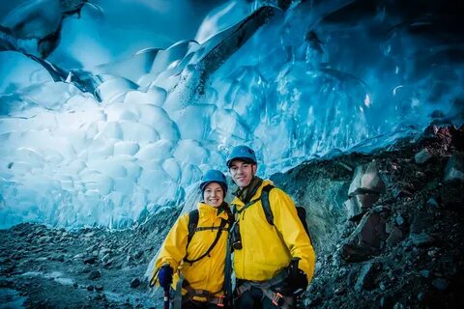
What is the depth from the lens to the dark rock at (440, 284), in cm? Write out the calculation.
Opposite edges: (432, 284), (448, 284)
Real size parallel to the image plane ≈ 21.8 cm
Size in pixels = 448 - 432 = 16 px
Focal length ≈ 240 px
Depth = focal length · real size / size in pixels = 240 · 21.8 / 16 = 327.0 cm
